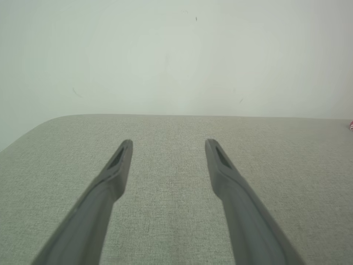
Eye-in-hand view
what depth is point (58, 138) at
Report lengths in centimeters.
Point (58, 138) sits about 35 cm away.
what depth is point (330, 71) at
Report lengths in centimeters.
Point (330, 71) sits about 62 cm away.
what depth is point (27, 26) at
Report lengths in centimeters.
Point (27, 26) sits about 51 cm away.
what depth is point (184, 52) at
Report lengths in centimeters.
Point (184, 52) sits about 57 cm away.
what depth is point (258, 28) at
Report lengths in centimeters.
Point (258, 28) sits about 56 cm away.
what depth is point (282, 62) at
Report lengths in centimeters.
Point (282, 62) sits about 61 cm away.
